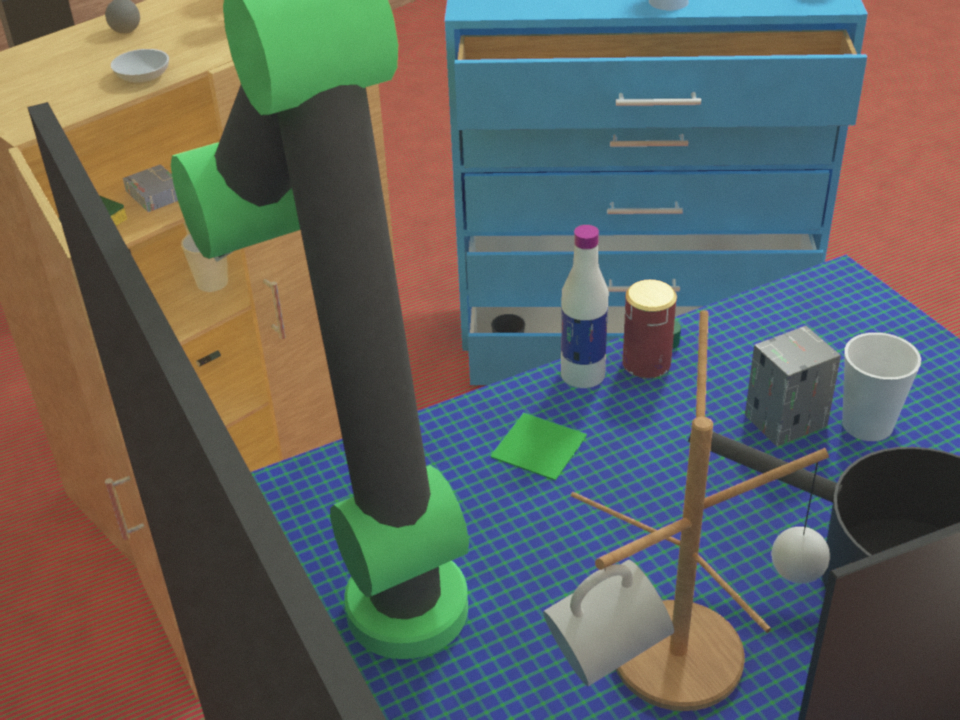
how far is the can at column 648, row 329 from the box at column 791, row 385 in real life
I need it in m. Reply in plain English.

I'd say 0.21 meters.

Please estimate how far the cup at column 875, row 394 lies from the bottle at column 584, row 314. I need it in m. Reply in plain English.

About 0.37 meters.

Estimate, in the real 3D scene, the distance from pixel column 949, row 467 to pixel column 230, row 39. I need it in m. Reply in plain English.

My estimate is 0.91 meters.

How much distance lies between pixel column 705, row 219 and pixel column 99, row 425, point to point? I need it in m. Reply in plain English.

Looks like 1.32 meters.

